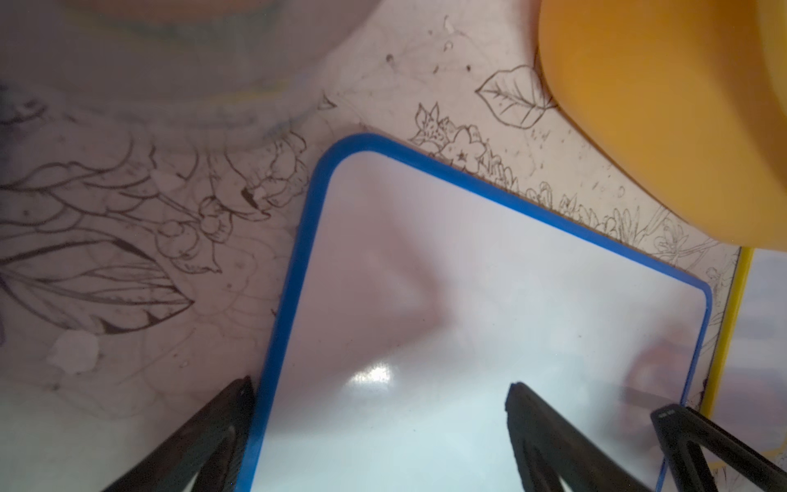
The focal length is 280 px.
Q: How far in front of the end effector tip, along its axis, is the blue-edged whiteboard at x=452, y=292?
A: 3.2 cm more.
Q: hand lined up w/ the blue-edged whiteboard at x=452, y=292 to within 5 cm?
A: yes
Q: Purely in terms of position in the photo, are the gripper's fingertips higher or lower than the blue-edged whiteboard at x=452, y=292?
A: In the photo, the gripper's fingertips appear lower than the blue-edged whiteboard at x=452, y=292.
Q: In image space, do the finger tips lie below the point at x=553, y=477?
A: No.
